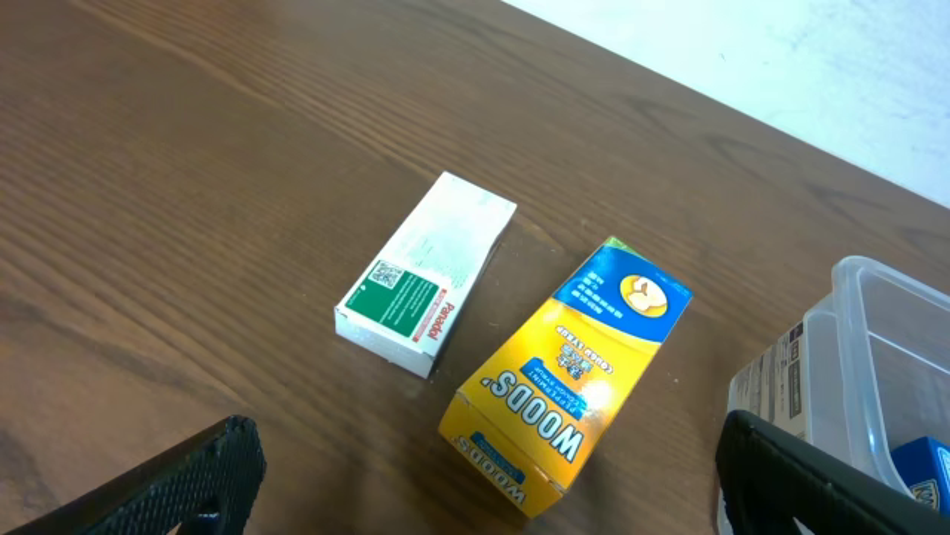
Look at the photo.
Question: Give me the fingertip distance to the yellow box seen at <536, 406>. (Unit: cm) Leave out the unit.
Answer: 10.8

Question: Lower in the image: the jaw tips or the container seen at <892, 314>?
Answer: the jaw tips

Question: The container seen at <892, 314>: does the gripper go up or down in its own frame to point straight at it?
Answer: down

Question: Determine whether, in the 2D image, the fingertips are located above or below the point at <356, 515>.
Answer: above

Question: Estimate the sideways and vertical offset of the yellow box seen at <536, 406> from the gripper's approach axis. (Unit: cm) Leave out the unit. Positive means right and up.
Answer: [+2.4, -6.5]

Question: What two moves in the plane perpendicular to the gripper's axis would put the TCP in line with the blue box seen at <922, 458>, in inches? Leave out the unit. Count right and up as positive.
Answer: [+8.8, -4.7]

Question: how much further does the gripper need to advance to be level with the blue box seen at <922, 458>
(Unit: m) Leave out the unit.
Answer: 0.104

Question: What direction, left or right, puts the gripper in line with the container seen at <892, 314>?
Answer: right

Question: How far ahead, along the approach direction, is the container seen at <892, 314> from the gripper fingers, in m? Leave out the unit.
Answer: 0.114

